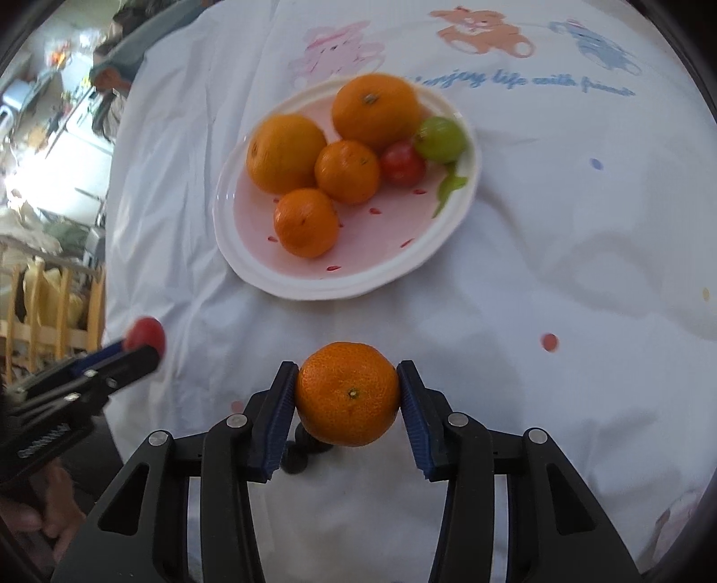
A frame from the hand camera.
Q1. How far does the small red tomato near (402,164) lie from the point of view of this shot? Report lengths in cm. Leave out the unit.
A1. 15.3

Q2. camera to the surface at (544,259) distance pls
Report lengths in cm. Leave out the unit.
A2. 12.7

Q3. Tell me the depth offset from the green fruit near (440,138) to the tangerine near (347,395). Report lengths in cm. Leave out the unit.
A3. -3.5

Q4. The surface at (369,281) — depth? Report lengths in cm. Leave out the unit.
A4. 14.5

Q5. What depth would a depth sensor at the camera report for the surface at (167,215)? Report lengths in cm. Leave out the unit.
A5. 22.9

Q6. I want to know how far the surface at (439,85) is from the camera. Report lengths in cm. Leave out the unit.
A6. 16.8

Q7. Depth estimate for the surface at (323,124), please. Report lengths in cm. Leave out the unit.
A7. 20.0

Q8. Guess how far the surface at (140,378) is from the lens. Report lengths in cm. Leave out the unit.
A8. 12.5

